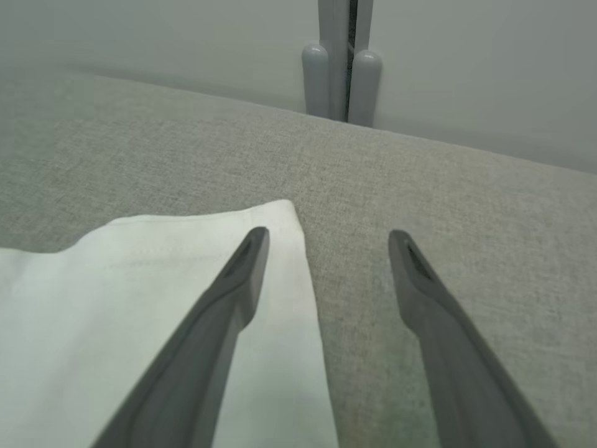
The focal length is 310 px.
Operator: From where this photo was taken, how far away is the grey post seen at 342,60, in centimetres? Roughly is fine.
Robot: 39 centimetres
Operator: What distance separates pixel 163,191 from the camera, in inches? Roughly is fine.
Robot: 6 inches
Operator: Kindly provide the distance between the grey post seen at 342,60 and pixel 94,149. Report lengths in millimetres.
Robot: 318 millimetres
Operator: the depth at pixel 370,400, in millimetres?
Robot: 106 millimetres
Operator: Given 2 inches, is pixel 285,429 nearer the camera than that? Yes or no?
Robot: No
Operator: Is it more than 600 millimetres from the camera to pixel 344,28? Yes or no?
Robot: No
